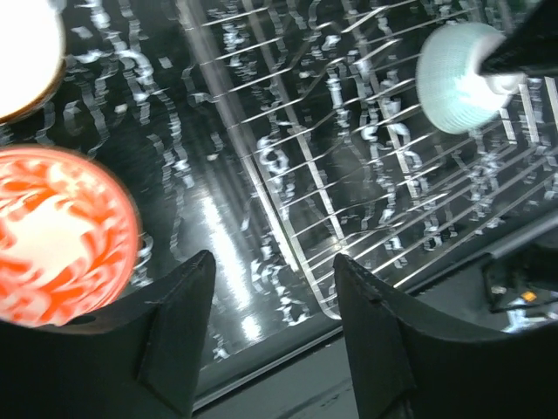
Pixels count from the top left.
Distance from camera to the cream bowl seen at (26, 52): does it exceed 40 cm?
No.
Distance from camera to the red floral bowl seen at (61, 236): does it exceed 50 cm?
No.
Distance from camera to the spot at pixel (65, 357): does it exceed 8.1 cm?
No.
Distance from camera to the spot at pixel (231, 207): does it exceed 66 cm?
No.
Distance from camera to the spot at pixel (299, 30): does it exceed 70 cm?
No.
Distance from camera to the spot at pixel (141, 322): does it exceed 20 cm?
No.
